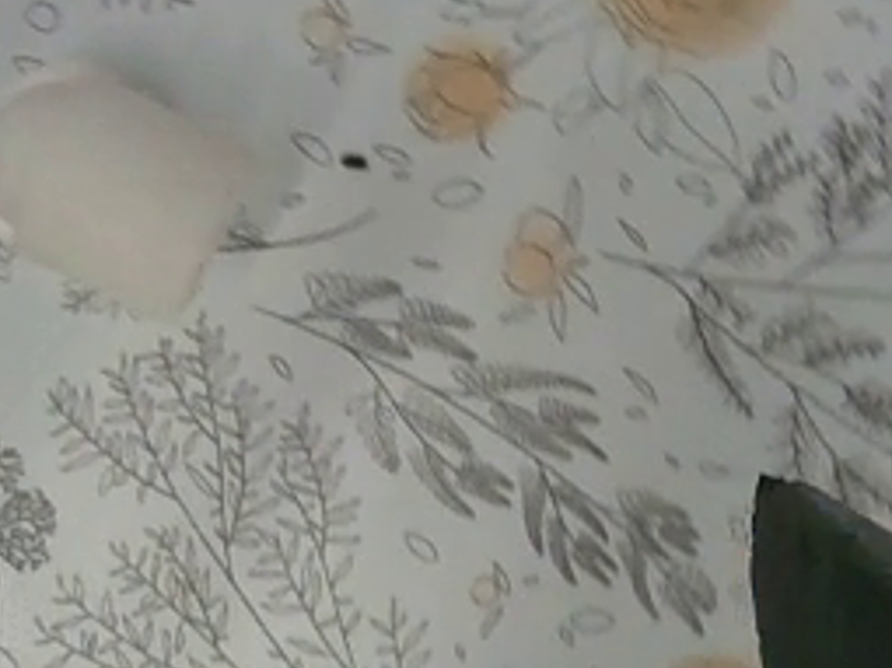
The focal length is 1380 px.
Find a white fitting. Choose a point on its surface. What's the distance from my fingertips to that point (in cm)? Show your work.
Where the fingertips would meet: at (369, 531), depth ~ 14.9 cm
White fitting: at (99, 187), depth ~ 21.7 cm
Ahead = object depth - fingertip depth = 21.7 - 14.9 = 6.8 cm
Right of the fingertips ~ -4.4 cm
Down from the fingertips ~ -4.5 cm
Distance = sqrt(ahead**2 + right**2 + down**2) = sqrt(6.8**2 + (-4.4)**2 + (-4.5)**2) = 9.3 cm
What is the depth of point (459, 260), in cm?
27.9
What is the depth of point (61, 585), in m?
0.281
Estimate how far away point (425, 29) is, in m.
0.275
